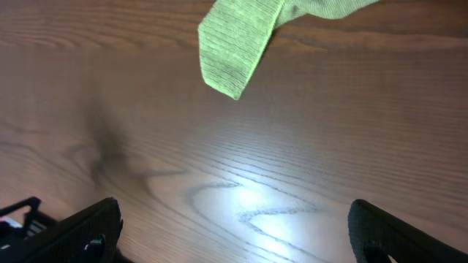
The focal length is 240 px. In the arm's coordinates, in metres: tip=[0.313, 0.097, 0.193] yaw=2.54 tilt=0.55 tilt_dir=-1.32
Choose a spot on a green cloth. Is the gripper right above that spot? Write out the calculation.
Green cloth: at (239, 23)
Spot straight below the gripper: (305, 148)
Offset right in the image ≈ -0.076 m
Offset up in the image ≈ 0.147 m
Image right, in the arm's axes = (cos(yaw), sin(yaw)) = (cos(2.54), sin(2.54)) = (-0.824, 0.566)
Image up, in the arm's axes = (-sin(yaw), cos(yaw)) = (-0.566, -0.824)
Move = offset right × image right + offset up × image up = -0.076 × (-0.824, 0.566) + 0.147 × (-0.566, -0.824) = (-0.021, -0.164) m
Target = tip + move = (0.313, 0.097) + (-0.021, -0.164) = (0.292, -0.067) m
Length of the move = √((-0.021)² + (-0.164)²) = 0.165 m
Lined up (within 0.02 m)? 0.165 ≥ 0.02, so no
